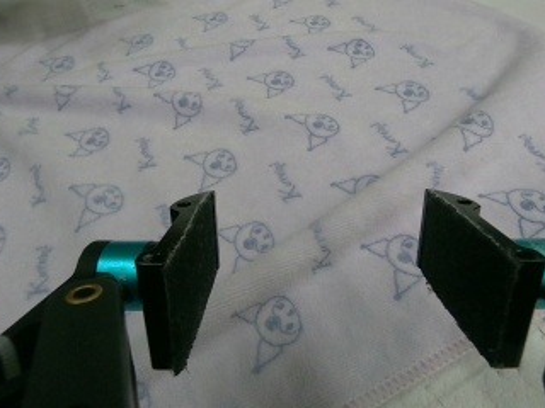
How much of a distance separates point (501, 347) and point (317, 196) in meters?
0.113

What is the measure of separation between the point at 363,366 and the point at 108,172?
0.159 m

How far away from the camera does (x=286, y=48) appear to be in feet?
0.836

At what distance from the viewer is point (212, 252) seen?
0.099 meters

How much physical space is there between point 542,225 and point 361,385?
106 mm

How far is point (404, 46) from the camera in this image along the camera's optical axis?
0.793ft

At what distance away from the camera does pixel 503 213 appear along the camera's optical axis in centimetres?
16.2

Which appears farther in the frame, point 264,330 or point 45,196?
point 45,196

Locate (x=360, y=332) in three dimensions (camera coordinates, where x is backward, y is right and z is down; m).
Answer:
(-0.137, 0.033, 0.048)

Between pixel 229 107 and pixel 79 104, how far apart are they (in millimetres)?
103

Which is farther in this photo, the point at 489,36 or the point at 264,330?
the point at 489,36

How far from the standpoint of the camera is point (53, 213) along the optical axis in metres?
0.188

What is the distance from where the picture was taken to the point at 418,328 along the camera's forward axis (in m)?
0.136

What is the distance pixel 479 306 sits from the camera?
3.00 inches

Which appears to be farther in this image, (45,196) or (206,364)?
(45,196)

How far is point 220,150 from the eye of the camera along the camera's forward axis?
0.201 metres

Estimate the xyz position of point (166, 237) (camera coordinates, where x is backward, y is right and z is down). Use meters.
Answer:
(-0.080, -0.023, 0.007)
